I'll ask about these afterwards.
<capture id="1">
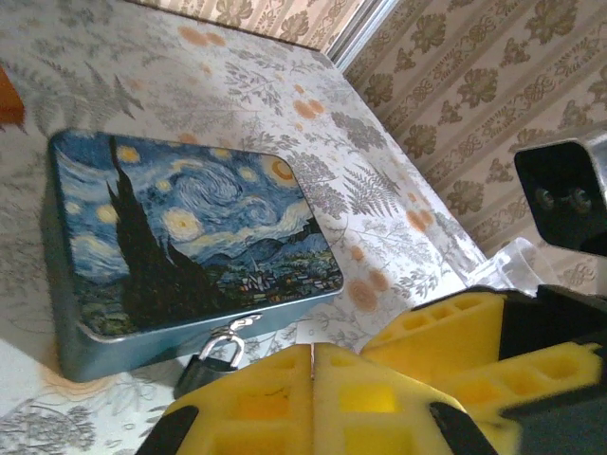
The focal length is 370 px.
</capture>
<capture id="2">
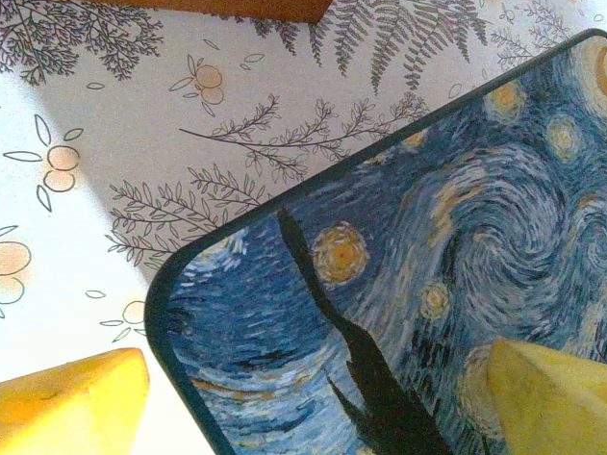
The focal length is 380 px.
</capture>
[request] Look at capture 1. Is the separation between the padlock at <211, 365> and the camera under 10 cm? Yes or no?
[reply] No
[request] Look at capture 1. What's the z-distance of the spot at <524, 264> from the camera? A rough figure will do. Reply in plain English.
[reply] Looks like 48 cm.
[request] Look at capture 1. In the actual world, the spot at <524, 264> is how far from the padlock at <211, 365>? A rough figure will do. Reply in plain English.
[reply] That's roughly 43 cm.
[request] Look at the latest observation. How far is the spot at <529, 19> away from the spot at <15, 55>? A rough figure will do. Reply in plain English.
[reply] That's roughly 27 cm.
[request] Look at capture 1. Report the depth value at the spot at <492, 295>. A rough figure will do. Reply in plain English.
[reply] 16 cm, roughly.
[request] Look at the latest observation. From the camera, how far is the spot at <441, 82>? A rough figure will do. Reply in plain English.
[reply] About 20 cm from the camera.
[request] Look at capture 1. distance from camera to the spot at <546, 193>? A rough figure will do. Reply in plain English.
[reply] The spot at <546, 193> sits about 14 cm away.
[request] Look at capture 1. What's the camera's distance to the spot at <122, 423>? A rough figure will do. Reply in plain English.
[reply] The spot at <122, 423> sits about 21 cm away.
